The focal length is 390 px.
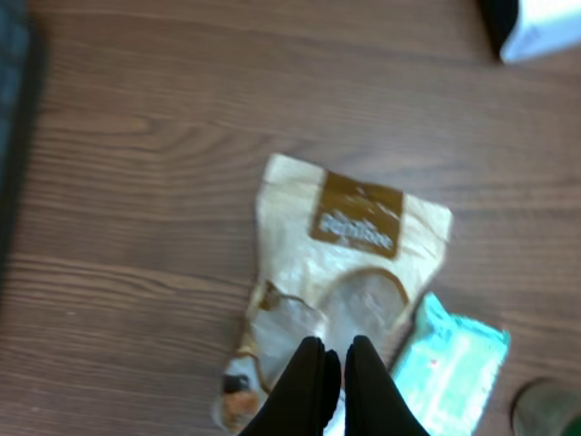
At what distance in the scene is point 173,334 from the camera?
326mm

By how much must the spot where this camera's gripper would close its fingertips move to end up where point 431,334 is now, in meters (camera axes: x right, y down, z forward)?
(0.098, 0.054, 0.191)

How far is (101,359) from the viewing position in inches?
12.92

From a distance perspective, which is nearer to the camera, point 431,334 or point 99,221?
point 431,334

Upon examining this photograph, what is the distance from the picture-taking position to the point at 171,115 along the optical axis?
1.104 ft

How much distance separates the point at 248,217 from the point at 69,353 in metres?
0.179

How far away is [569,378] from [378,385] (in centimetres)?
33.9

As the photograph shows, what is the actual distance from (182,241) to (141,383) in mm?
117

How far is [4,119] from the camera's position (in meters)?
0.292

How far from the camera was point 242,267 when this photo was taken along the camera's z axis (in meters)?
0.325

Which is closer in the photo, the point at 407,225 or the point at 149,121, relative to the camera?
the point at 407,225

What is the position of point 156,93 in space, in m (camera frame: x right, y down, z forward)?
(-0.110, -0.103, 0.338)

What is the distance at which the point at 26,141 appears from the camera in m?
0.329

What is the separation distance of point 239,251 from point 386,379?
0.863 feet

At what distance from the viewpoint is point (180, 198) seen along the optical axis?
332 millimetres

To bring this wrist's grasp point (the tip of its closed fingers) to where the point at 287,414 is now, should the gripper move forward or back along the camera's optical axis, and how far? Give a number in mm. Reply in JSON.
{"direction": "back", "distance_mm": 35}

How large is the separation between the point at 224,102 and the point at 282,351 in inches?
8.13

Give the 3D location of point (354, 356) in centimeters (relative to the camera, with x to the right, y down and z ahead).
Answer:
(1.3, 2.8, 7.9)

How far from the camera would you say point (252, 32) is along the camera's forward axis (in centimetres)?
33.7

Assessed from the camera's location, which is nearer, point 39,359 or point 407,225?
point 407,225

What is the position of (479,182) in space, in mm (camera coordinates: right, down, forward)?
(160, -30, 318)

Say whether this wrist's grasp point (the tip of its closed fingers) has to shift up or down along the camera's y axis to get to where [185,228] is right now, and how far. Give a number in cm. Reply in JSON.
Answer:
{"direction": "up", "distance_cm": 2.6}

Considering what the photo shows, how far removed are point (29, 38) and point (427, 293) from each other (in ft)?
1.194

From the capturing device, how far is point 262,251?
1.019 ft

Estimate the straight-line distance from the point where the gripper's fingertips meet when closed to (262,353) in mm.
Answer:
217
